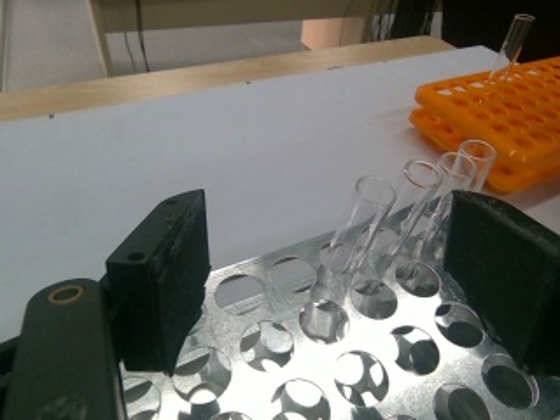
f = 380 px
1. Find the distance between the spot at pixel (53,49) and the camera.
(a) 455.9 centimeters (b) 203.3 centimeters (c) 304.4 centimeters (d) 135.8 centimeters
b
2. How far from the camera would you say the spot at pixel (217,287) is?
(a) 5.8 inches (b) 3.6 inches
a
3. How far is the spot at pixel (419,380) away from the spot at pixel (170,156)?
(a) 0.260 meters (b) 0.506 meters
a
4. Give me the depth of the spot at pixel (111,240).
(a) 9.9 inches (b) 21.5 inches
a
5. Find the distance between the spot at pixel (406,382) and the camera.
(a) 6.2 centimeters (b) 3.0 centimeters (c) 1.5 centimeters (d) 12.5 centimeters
d
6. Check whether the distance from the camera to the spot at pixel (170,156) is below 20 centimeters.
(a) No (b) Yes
a
